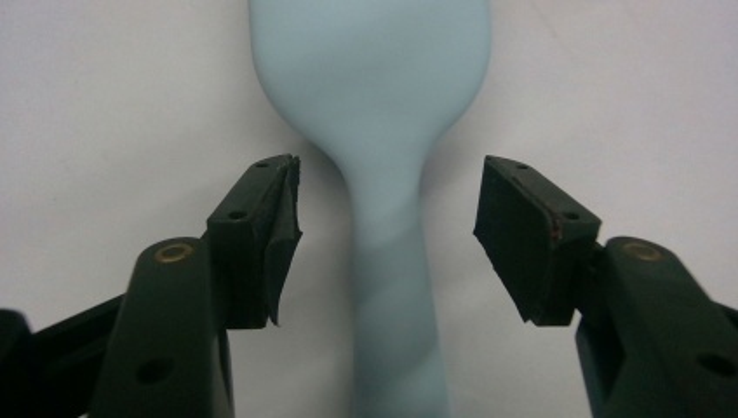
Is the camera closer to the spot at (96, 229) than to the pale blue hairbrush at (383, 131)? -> No
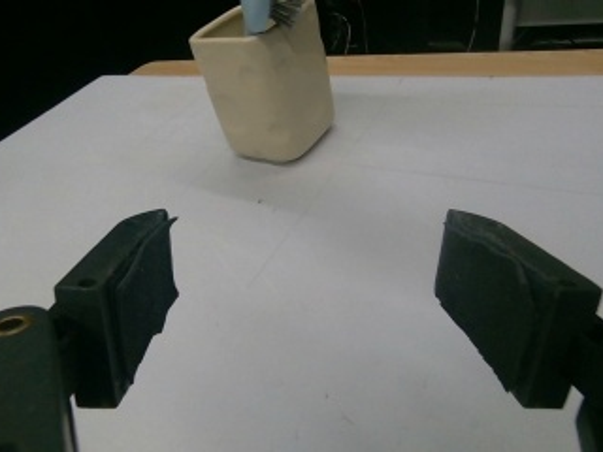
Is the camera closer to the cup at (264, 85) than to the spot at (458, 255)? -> No
